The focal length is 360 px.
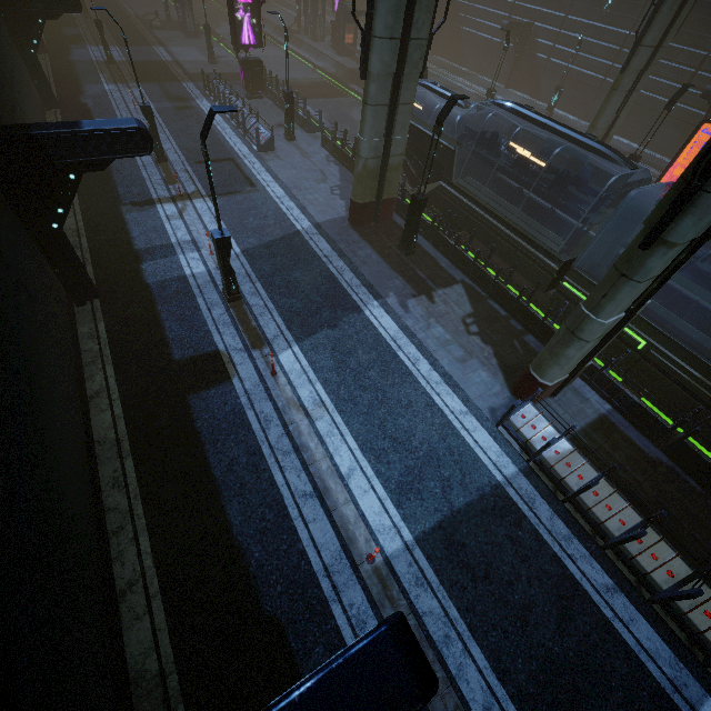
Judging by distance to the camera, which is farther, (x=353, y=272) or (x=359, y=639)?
(x=353, y=272)

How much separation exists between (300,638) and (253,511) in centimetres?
260

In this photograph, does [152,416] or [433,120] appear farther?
[433,120]

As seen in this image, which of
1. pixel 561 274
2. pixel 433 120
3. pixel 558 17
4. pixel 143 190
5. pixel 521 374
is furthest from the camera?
pixel 558 17

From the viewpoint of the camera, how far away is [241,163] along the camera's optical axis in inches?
747

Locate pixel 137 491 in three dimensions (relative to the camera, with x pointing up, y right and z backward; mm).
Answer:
(-3104, -4980, -8109)

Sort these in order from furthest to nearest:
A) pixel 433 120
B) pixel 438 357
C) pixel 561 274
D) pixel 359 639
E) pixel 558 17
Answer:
pixel 558 17 → pixel 433 120 → pixel 561 274 → pixel 438 357 → pixel 359 639

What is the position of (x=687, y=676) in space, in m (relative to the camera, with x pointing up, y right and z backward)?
(-6.38, 6.60, -7.07)

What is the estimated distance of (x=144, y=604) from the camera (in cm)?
684

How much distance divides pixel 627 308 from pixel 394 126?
10539 millimetres

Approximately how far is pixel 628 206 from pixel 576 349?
222 inches

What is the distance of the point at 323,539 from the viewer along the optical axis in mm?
7910

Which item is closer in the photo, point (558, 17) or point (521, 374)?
point (521, 374)

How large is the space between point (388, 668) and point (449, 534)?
19.5 ft

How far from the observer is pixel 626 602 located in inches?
306

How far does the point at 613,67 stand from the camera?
28469mm

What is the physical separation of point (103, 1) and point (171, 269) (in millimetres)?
51821

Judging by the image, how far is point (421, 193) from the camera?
13617 mm

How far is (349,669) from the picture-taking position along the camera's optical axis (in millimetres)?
2846

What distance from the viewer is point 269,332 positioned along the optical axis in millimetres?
11633

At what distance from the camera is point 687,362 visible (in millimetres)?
10352

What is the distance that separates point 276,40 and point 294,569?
5361cm

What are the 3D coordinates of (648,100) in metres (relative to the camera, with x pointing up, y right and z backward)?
(19.61, 22.52, -27.34)
